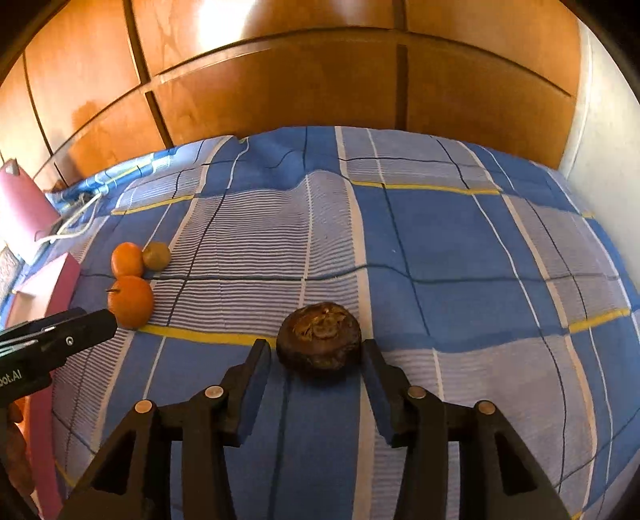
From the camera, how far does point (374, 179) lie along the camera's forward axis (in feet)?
0.726

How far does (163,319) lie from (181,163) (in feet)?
0.812

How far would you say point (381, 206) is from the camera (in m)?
0.198

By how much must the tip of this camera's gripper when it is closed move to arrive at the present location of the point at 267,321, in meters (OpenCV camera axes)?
(-0.029, -0.011, 0.017)

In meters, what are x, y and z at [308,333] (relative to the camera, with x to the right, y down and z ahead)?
(-0.003, 0.025, 0.110)

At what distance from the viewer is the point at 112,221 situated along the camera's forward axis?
251 mm

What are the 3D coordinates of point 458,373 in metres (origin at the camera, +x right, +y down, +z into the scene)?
(0.078, 0.051, 0.110)

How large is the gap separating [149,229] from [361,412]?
0.878 ft

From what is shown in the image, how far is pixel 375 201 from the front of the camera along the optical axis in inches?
7.98

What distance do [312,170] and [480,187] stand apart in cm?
17.9

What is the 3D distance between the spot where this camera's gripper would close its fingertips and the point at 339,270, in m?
0.051

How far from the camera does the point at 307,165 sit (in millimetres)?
217

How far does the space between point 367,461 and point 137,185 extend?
0.415 m

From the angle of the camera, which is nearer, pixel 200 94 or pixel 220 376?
pixel 220 376

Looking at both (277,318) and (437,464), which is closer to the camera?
(437,464)

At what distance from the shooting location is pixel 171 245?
203 mm

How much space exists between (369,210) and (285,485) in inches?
7.71

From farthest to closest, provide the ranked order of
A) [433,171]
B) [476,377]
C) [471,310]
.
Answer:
1. [433,171]
2. [471,310]
3. [476,377]

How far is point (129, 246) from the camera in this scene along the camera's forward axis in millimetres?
171

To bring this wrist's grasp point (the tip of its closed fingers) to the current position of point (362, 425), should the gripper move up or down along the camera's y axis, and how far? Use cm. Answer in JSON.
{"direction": "down", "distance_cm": 3.4}

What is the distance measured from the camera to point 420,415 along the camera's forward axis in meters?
0.062

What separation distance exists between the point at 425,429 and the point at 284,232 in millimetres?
166

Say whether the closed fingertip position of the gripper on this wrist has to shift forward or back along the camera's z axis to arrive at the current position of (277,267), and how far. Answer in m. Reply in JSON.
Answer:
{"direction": "forward", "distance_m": 0.042}

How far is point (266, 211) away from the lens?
210 mm

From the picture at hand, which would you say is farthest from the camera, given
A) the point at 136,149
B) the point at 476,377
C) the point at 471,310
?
the point at 136,149

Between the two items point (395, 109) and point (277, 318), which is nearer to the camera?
point (277, 318)

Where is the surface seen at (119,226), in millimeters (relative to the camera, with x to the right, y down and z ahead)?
(-256, -69, 242)
